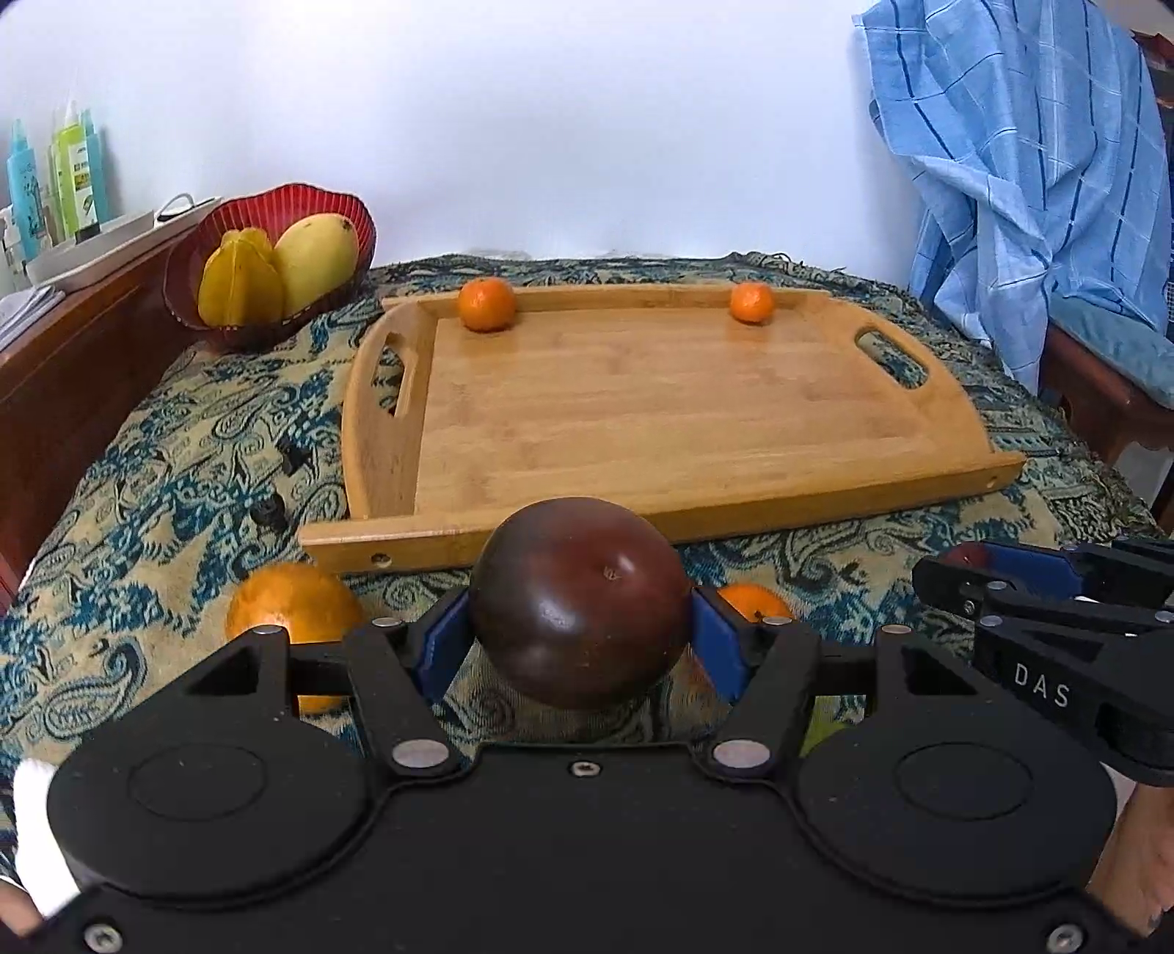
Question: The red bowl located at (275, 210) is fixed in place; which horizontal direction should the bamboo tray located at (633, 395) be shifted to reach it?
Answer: left

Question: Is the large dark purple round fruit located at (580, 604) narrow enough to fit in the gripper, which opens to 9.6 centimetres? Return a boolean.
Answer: true

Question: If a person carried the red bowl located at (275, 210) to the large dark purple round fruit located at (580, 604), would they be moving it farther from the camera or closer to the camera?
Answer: closer

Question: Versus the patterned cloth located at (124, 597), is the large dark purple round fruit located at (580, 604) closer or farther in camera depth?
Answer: closer

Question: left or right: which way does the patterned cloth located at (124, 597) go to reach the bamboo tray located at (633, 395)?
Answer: right

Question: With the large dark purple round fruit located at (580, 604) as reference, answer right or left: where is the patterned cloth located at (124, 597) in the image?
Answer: left

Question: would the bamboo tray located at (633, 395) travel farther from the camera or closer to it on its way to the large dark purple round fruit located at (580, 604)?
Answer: closer

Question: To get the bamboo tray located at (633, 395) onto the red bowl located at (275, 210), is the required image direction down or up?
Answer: up

